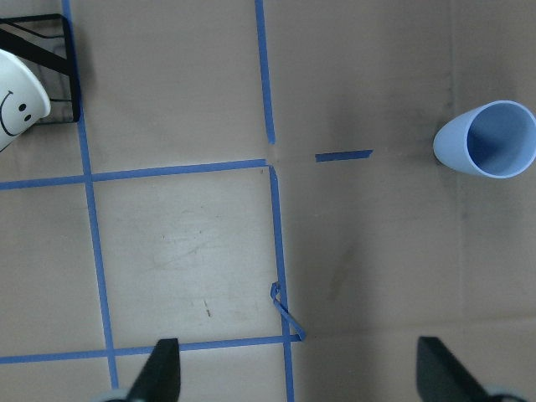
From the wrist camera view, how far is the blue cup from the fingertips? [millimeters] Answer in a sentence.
I estimate 415 mm.
